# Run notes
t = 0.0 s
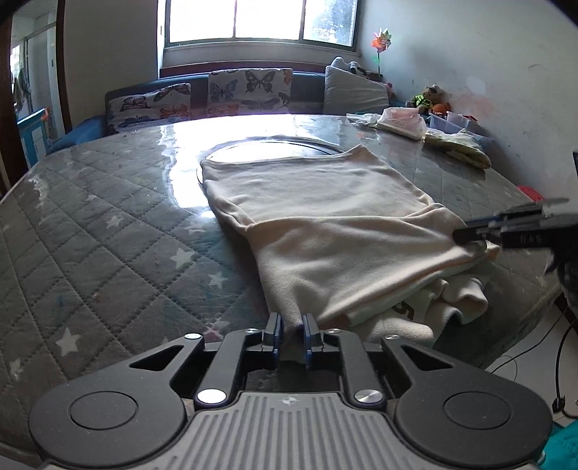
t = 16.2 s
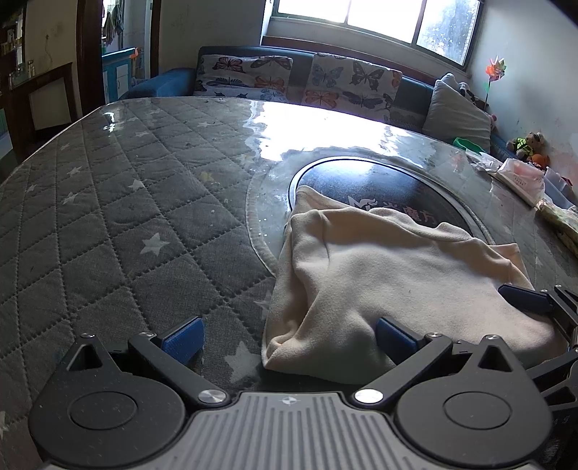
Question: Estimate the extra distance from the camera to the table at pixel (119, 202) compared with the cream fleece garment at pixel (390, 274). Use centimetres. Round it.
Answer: about 4 cm

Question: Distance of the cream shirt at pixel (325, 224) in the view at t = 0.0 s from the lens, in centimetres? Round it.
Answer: about 23 cm

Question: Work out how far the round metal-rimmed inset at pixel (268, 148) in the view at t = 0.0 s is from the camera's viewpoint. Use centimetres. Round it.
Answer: about 45 cm

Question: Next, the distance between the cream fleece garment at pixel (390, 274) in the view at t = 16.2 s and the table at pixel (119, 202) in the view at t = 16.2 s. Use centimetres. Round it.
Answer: about 26 cm

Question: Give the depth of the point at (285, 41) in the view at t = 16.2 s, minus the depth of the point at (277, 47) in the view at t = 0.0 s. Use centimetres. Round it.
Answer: -52 cm

